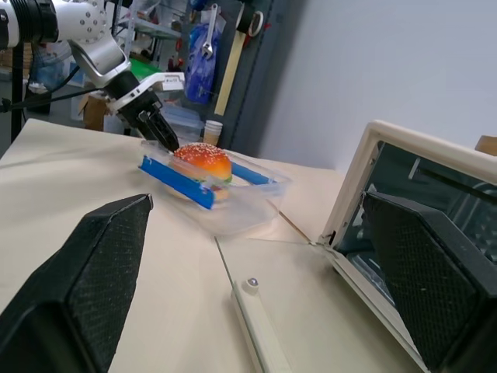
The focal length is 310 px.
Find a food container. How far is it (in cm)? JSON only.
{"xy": [213, 210], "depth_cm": 39.0}
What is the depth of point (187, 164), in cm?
38.5
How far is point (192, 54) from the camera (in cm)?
121.0
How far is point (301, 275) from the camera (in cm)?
35.0
